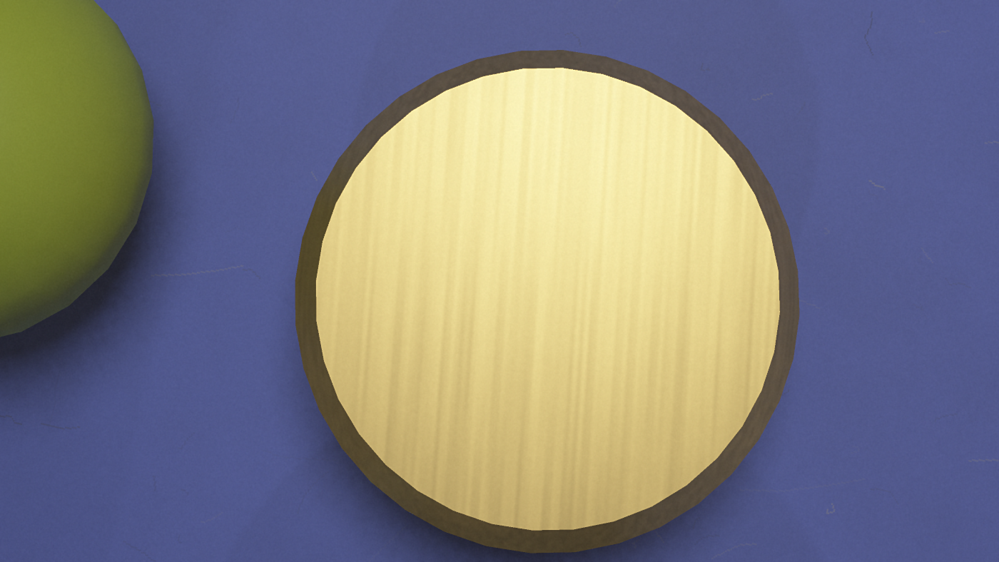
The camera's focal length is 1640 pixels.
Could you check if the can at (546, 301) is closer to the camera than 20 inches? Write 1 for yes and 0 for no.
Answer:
1
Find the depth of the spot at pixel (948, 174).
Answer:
12.2 inches.
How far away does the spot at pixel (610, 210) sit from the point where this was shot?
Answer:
10.8 inches.
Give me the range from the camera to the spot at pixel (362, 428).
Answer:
10.7 inches.
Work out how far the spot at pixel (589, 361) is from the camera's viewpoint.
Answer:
10.7 inches.
